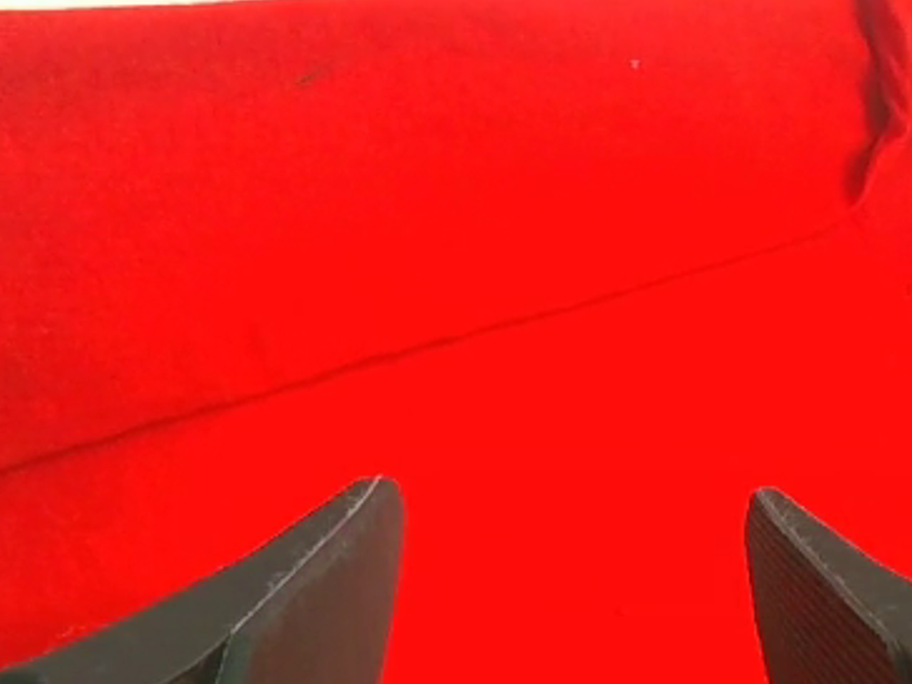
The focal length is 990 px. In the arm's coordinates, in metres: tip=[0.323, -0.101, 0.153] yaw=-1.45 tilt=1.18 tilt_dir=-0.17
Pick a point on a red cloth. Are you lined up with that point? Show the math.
Red cloth: at (590, 264)
Spot straight below the gripper: (284, 540)
Offset right in the image: about 0.094 m
Offset up in the image: about 0.092 m
Image right, in the arm's axes = (cos(yaw), sin(yaw)) = (cos(-1.45), sin(-1.45)) = (0.121, -0.993)
Image up, in the arm's axes = (-sin(yaw), cos(yaw)) = (0.993, 0.121)
Move = offset right * image right + offset up * image up = 0.094 * (0.121, -0.993) + 0.092 * (0.993, 0.121) = (0.103, -0.082) m
New position = tip + move = (0.323, -0.101) + (0.103, -0.082) = (0.426, -0.183) m
Distance to move = sqrt(0.103^2 + (-0.082)^2) = 0.132 m
Lined up (within 0.02 m)? 0.132 >= 0.02, so no
